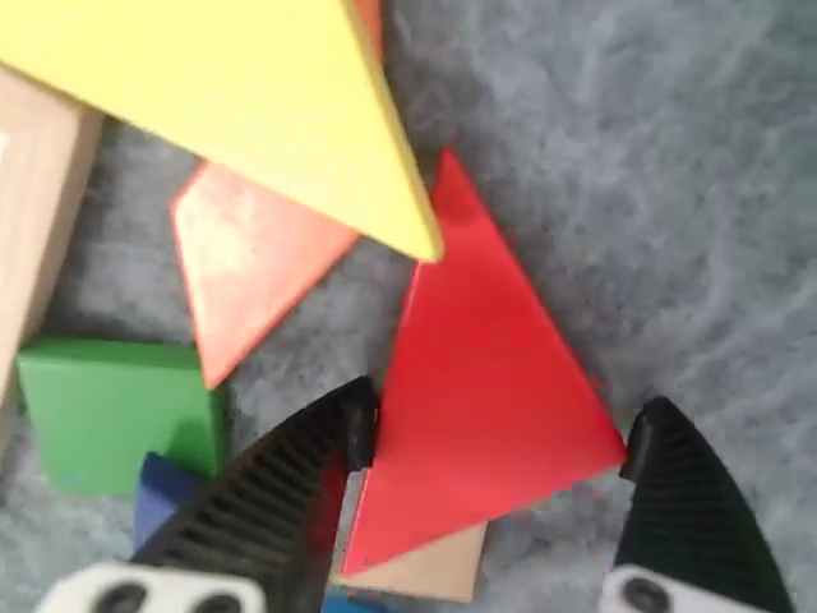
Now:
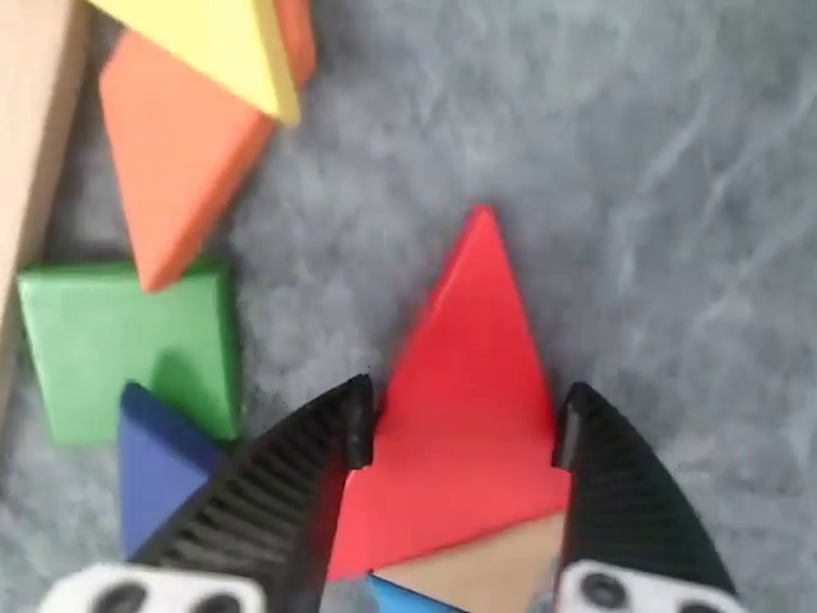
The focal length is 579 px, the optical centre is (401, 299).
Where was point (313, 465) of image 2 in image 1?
on the gripper
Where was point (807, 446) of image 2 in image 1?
hidden
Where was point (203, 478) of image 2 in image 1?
hidden
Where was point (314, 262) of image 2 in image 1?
[308, 362]
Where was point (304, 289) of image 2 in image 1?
[296, 383]
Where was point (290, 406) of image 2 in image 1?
hidden
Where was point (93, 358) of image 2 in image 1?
[89, 431]
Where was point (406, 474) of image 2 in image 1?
[373, 554]
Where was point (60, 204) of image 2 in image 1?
[63, 281]
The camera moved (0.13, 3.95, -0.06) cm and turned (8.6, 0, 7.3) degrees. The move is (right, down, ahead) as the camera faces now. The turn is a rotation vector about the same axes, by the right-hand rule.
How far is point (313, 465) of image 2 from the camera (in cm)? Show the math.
Same point in image 1: it moves with the camera, so can't triangulate
Depth ≈ 9.4 cm
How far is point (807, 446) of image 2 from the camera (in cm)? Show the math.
Same point in image 1: hidden, so can't triangulate
Depth ≈ 12.6 cm
